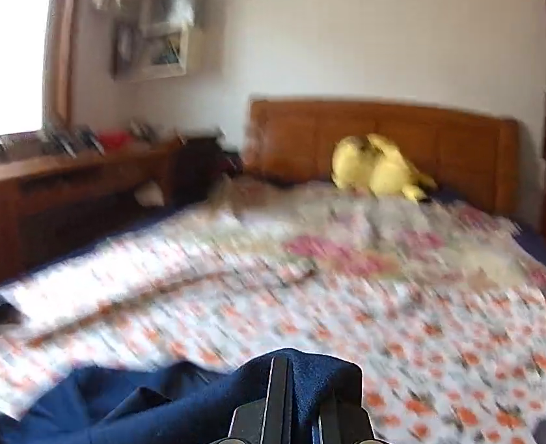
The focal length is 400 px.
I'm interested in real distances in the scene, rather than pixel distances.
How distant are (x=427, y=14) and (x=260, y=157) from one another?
127.7 cm

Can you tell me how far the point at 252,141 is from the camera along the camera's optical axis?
2295mm

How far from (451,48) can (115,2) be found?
1998 millimetres

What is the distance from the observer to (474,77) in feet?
6.243

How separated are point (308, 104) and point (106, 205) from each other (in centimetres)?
121.2

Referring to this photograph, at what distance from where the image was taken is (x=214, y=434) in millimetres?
143

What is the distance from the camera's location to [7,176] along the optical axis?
4.212ft

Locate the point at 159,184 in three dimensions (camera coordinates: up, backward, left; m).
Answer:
(0.222, -2.230, 0.652)

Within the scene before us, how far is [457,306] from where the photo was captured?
0.840 metres

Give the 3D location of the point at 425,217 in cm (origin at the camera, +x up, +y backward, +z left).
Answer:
(3.0, -163.2, -65.3)

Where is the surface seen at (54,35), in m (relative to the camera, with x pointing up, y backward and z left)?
(1.107, -1.887, 1.260)

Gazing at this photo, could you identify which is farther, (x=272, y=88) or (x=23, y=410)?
(x=272, y=88)

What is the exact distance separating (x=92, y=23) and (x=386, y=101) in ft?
5.908

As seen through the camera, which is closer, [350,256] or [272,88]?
[350,256]

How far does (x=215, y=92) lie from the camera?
242.5cm

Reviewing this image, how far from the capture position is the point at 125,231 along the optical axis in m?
1.354

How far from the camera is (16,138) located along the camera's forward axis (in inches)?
64.73

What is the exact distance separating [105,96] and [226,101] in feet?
2.543

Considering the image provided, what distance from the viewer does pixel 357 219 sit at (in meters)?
1.588

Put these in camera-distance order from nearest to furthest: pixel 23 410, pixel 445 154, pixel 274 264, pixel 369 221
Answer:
pixel 23 410 < pixel 274 264 < pixel 369 221 < pixel 445 154

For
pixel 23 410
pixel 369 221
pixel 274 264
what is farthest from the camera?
pixel 369 221

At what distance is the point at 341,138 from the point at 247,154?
54.6cm

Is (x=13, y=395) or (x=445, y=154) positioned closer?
(x=13, y=395)
